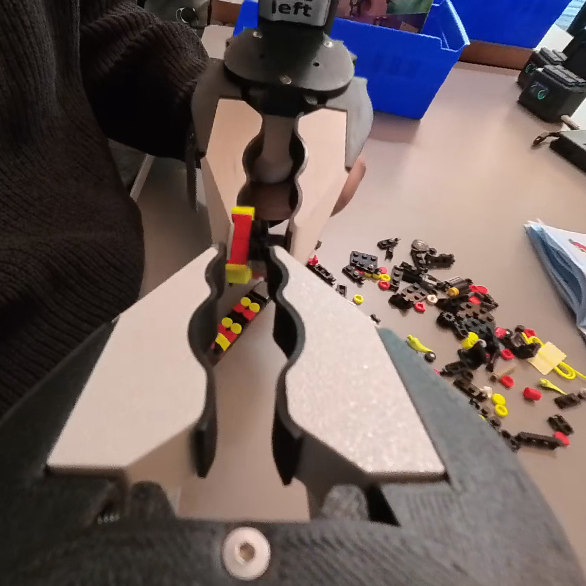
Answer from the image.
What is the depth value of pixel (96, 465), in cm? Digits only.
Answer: 6.1
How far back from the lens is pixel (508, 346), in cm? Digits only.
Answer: 33.2
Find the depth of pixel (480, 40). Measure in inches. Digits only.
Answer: 30.1
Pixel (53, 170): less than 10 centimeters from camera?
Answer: no
